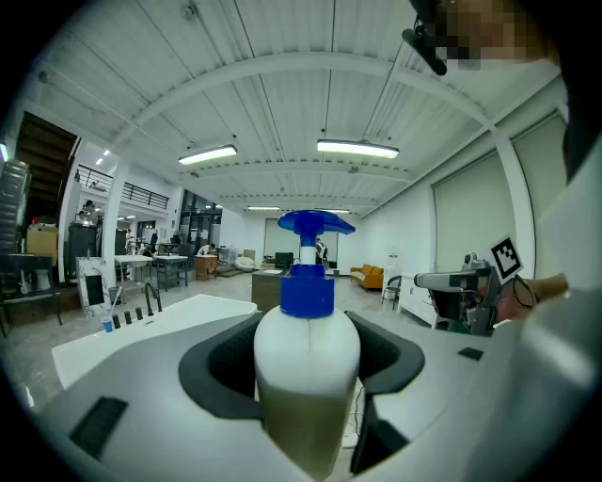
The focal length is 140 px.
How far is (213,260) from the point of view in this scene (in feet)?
13.870

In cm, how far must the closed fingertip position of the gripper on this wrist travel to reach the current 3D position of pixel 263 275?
206.1

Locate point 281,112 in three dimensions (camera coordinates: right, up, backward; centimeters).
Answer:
(-28.7, 172.8, -149.4)

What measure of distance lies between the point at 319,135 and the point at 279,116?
0.669 m

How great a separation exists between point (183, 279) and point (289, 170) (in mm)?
3822

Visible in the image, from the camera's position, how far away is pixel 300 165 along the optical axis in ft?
8.708

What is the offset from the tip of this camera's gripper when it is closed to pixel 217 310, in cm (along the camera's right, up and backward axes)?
(-83.3, -60.3, -106.8)

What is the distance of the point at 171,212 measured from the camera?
6257mm

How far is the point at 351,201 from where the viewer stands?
4540 millimetres

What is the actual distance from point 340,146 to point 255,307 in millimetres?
2235

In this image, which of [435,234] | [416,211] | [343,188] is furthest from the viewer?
[343,188]

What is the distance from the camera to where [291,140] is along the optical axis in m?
2.074

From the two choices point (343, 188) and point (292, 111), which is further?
point (343, 188)

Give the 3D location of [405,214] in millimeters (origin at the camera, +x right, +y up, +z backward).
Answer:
(2590, 712, -3115)

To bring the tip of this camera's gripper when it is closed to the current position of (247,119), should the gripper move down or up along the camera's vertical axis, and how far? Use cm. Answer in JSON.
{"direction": "up", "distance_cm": 180.4}

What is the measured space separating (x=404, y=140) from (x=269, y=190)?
372.8 centimetres

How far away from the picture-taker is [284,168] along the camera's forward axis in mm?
2677

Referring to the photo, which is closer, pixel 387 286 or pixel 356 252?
pixel 387 286

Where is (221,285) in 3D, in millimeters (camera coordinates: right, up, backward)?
(-2364, -1258, -3696)

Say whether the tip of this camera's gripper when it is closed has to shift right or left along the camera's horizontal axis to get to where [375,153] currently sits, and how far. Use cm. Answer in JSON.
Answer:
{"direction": "right", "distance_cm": 104.2}

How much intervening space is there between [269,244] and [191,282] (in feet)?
11.474

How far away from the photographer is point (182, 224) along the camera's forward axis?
21.386 feet

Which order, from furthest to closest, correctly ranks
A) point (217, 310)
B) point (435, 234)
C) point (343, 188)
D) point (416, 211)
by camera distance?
point (343, 188)
point (416, 211)
point (435, 234)
point (217, 310)

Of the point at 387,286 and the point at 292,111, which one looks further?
the point at 387,286

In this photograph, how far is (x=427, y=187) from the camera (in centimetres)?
228.8

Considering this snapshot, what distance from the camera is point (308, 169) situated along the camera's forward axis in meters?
2.648

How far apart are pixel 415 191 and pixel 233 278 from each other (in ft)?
19.661
